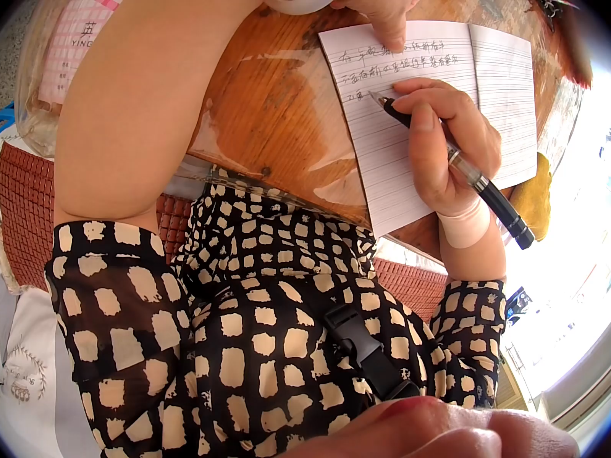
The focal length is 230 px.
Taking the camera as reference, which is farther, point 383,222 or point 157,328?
point 383,222

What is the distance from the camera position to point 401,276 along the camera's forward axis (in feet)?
2.251

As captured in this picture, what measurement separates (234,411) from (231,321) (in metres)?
0.067

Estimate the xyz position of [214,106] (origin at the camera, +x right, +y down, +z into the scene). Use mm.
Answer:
(-59, -82, 132)

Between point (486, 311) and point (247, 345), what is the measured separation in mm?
261

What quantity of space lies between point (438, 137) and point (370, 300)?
0.162 meters

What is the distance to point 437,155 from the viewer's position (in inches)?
4.22

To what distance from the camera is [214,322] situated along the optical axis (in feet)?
0.483

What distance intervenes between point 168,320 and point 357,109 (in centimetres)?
19.0

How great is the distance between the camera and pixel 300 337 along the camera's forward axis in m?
0.173

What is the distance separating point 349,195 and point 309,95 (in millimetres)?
91

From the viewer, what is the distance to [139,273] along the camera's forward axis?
0.361 ft

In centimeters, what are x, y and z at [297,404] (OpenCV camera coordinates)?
(-0.4, 11.3, 12.0)

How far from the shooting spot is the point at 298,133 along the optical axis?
15.7 cm

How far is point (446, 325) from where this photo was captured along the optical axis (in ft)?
0.735

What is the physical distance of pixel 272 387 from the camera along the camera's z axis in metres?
0.137

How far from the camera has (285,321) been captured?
0.557 feet

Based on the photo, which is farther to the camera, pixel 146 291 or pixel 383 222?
pixel 383 222

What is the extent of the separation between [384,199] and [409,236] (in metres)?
0.072

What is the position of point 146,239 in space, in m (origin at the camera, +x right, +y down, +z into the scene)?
(-0.107, 0.007, 0.131)
